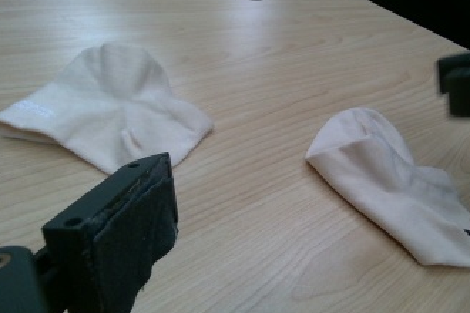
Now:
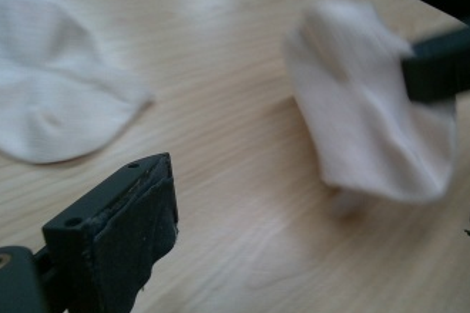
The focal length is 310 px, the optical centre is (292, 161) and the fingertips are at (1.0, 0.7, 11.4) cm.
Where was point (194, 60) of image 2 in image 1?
[247, 95]
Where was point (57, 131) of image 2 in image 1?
[140, 152]
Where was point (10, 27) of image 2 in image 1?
[108, 67]
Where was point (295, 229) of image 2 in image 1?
[335, 251]
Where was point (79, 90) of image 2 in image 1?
[156, 119]
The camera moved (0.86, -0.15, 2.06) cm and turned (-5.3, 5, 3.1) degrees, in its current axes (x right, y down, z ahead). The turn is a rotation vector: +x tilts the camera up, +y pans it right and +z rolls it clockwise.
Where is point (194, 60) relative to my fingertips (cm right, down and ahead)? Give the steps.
Match in image 1: (247, 95)
Lens distortion: small
With the camera's turn undone = (247, 95) rotated by (5.3, -5, -3.1) degrees = (213, 66)
Shift in x = 213 - 194 = 19 px
Pixels from centre = 213 - 292 = -79 px
Depth = (focal length * move right - pixels from centre * move ahead) / shift = (310 * 0.86 - (-79) * 2.06) / 19 = (266.6 - (-162.74)) / 19 = 429.34 / 19 = 22.6 cm
Right of the camera = (x - centre x) * depth / focal length = (194 - 292) * 22.6 / 310 = -7.1 cm
Down from the camera = (y - centre y) * depth / focal length = (60 - 161) * 22.6 / 310 = -7.4 cm
From the fingertips = (right, down, depth) - fingertips = (-7.1, -7.4, 22.6) - (1.0, 0.7, 11.4) = (-8.1, -8.1, 11.2) cm
Between the fingers? no
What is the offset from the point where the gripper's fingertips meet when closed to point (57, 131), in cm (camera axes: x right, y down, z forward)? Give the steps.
Match in image 1: (140, 152)
Lens distortion: small
With the camera's turn undone = (140, 152) rotated by (5.3, -5, -3.1) degrees = (103, 131)
Shift in x = 103 - 57 = 46 px
Pixels from centre = 103 - 292 = -189 px
Depth = (focal length * move right - pixels from centre * move ahead) / shift = (310 * 0.86 - (-189) * 2.06) / 46 = (266.6 - (-389.34)) / 46 = 655.94 / 46 = 14.3 cm
Right of the camera = (x - centre x) * depth / focal length = (57 - 292) * 14.3 / 310 = -10.8 cm
Down from the camera = (y - centre y) * depth / focal length = (131 - 161) * 14.3 / 310 = -1.4 cm
From the fingertips = (right, down, depth) - fingertips = (-10.8, -1.4, 14.3) - (1.0, 0.7, 11.4) = (-11.8, -2.1, 2.9) cm
Between the fingers? no
